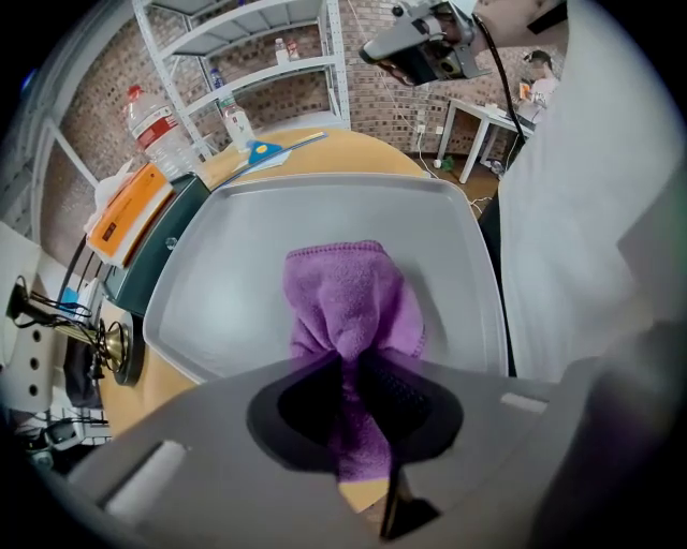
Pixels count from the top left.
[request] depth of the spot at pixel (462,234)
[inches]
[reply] 6.0 inches
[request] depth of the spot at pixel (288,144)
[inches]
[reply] 13.2 inches
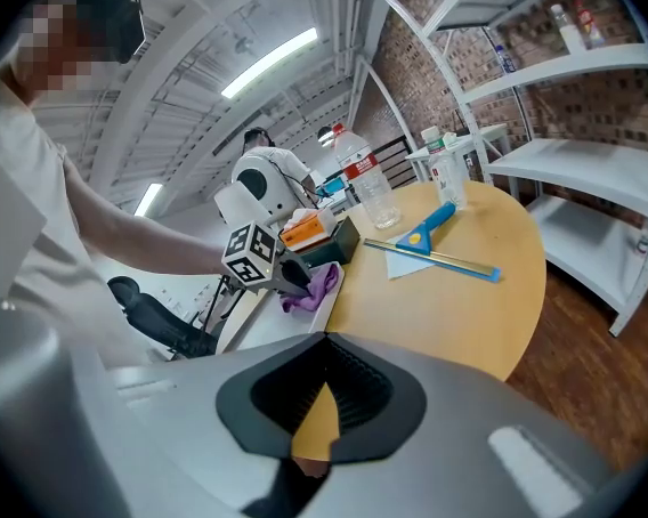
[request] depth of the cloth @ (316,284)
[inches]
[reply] 13.0 inches
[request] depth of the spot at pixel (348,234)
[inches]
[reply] 16.6 inches
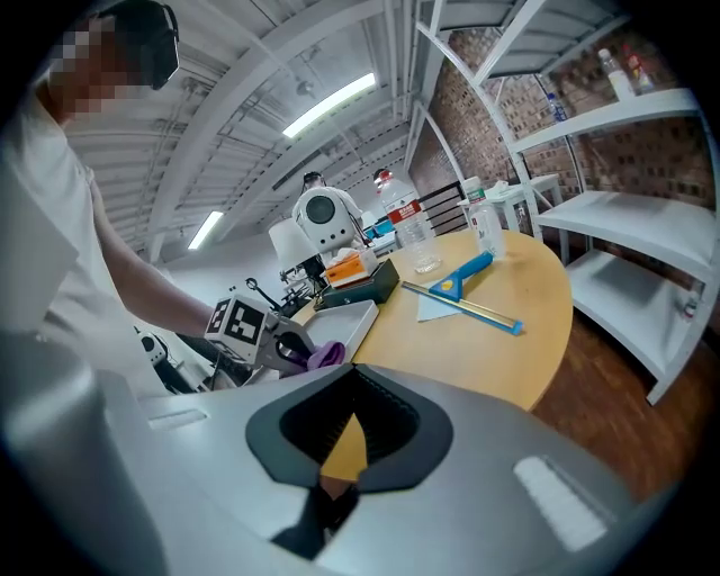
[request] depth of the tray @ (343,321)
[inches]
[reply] 16.2 inches
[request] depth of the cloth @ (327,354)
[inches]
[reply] 10.4 inches
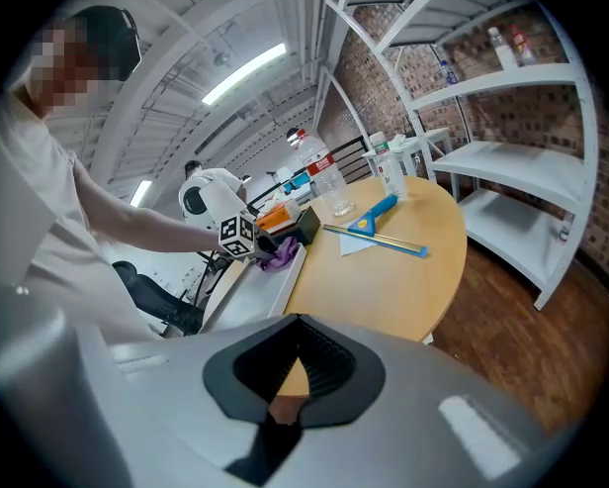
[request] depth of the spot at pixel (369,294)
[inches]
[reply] 7.8 inches
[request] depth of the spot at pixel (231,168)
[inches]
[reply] 150.0 inches
